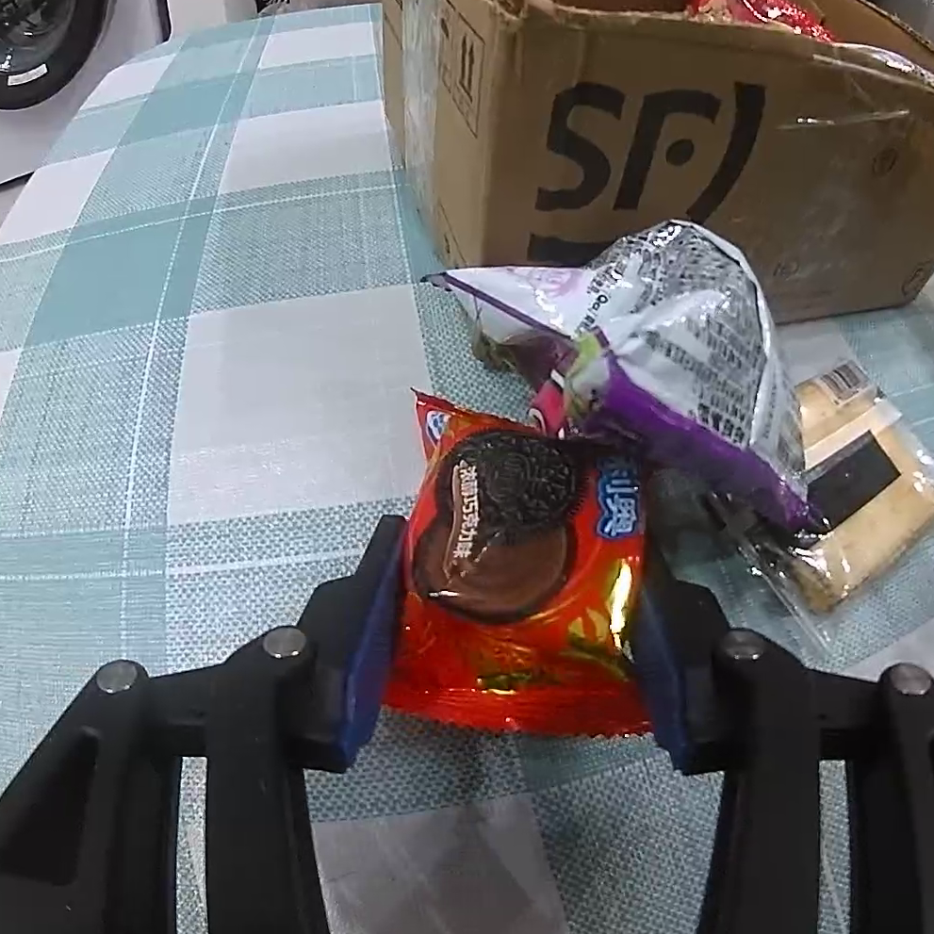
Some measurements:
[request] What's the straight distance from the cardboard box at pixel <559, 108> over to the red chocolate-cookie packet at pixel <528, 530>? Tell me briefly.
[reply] Roughly 9.5 cm.
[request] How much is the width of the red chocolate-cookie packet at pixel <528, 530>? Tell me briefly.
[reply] About 4.1 cm.
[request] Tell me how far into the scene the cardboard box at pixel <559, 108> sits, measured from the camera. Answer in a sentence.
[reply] The depth is 12.7 cm.
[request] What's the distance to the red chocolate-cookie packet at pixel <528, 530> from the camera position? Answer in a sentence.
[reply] The red chocolate-cookie packet at pixel <528, 530> sits about 9.9 cm away.
